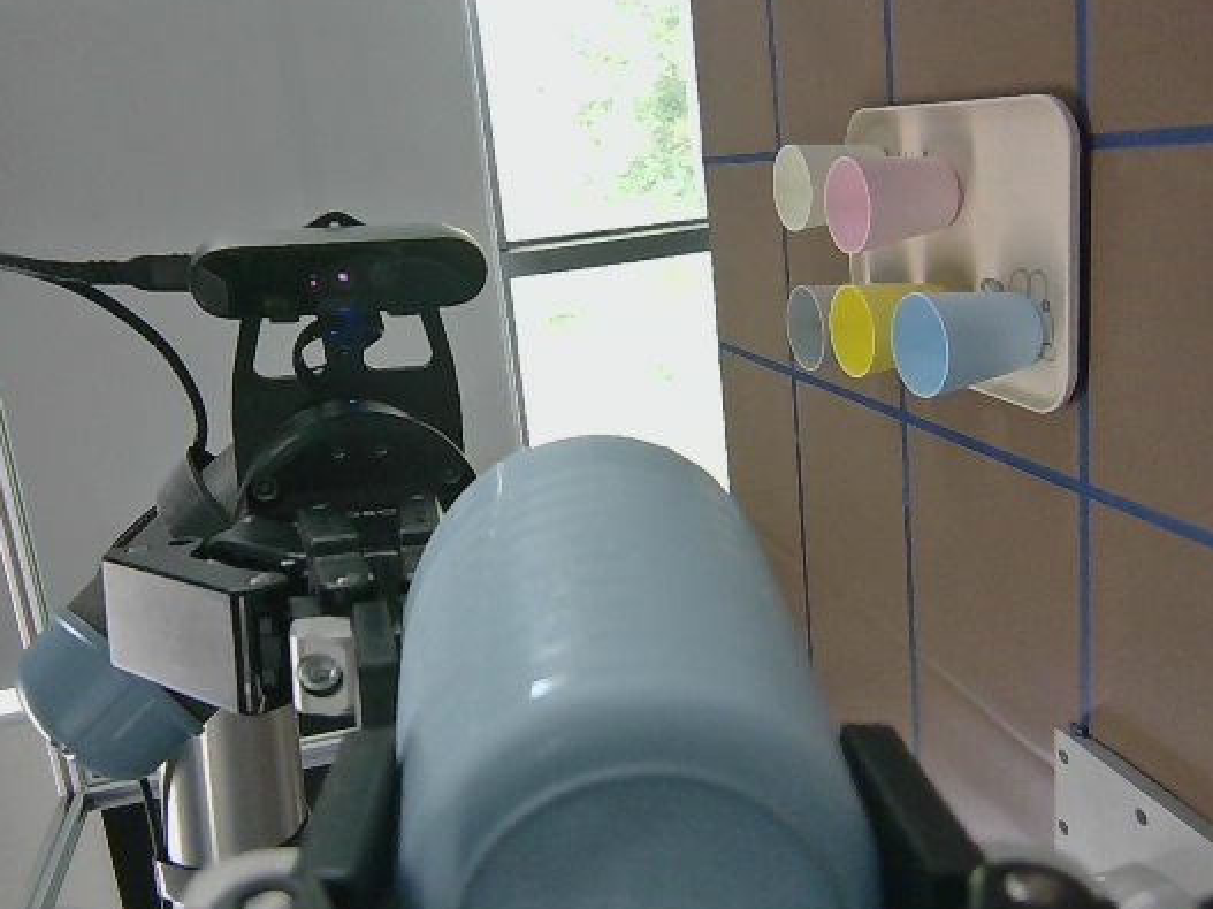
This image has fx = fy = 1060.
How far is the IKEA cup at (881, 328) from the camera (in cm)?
85.3
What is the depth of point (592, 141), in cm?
270.6
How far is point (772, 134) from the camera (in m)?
1.162
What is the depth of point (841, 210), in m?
0.848
